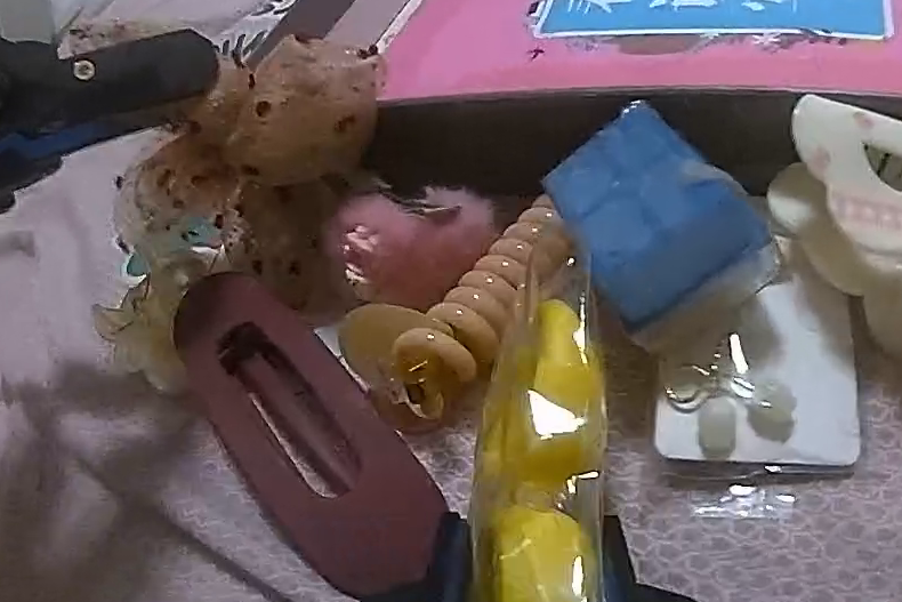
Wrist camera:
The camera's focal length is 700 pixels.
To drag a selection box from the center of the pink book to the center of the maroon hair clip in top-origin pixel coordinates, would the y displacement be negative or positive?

positive

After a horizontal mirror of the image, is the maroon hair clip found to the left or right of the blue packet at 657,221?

right

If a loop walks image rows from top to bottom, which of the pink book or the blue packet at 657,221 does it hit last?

the blue packet

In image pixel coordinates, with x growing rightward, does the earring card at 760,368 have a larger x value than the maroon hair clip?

yes

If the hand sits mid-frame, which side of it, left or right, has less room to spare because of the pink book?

right

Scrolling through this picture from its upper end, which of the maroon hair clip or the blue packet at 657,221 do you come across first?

the blue packet

